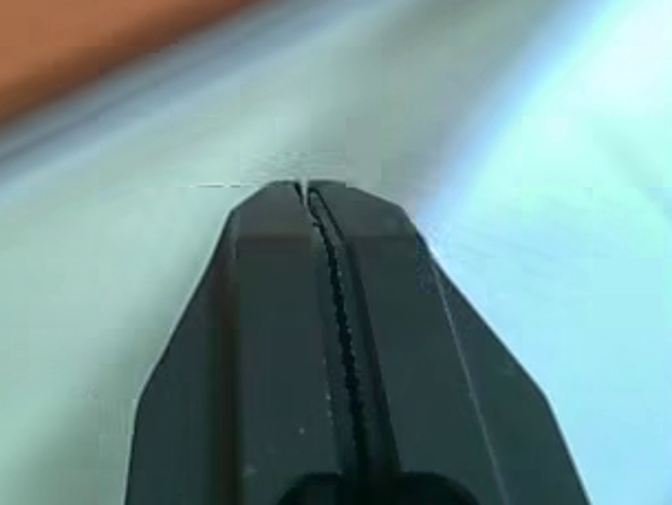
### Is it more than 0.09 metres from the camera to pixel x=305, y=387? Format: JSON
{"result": false}

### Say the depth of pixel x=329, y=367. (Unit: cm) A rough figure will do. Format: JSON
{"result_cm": 7}

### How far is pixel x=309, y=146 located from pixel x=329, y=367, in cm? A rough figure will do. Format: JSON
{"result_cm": 7}

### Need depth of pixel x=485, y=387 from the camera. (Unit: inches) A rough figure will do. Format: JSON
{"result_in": 3}

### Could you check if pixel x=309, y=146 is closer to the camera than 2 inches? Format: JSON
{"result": false}

